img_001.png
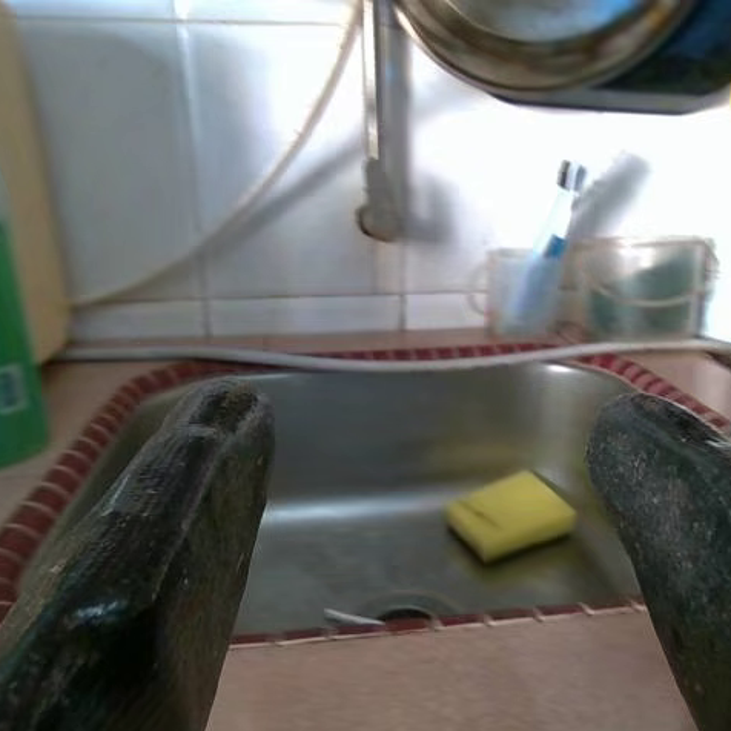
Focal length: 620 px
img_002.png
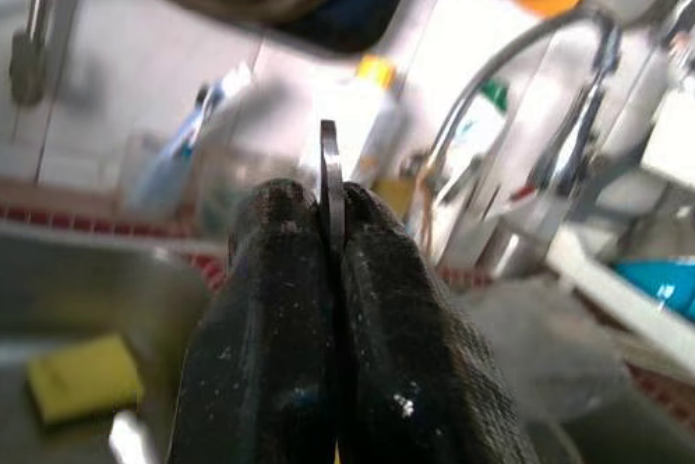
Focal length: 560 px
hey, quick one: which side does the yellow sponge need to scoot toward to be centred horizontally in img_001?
left
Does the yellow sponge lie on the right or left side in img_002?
left
